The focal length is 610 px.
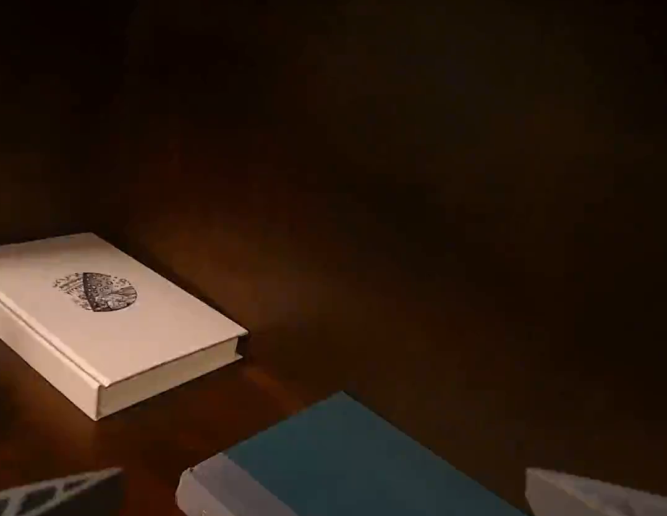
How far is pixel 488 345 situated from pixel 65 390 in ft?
1.009

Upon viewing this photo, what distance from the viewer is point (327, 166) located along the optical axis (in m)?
0.455

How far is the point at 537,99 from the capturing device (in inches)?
13.94

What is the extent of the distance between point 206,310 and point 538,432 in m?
0.307

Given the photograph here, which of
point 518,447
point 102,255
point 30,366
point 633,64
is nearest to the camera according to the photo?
point 633,64

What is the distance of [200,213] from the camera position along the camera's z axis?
55.3cm

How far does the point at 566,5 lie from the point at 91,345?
393mm

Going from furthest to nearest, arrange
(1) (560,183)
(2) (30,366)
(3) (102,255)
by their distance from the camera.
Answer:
1. (3) (102,255)
2. (2) (30,366)
3. (1) (560,183)

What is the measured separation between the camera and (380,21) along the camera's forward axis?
41.1cm

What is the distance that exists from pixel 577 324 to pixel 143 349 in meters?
0.316

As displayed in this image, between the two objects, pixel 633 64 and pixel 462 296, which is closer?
pixel 633 64

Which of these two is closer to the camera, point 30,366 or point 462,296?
point 462,296

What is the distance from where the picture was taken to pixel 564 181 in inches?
13.81

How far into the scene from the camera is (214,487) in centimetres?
34.3

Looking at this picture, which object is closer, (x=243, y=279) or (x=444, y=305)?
(x=444, y=305)

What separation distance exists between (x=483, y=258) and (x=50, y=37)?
427 millimetres

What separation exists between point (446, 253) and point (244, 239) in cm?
19.4

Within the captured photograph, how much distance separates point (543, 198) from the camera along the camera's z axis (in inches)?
14.13

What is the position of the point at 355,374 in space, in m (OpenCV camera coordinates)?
(0.018, 0.091, 0.466)

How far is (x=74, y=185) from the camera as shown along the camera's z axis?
0.614 metres

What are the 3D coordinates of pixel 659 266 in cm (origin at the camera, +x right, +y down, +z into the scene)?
(18.1, 0.3, 32.4)

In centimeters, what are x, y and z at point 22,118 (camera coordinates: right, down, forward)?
(-28.4, -13.1, 53.9)

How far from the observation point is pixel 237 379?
510mm
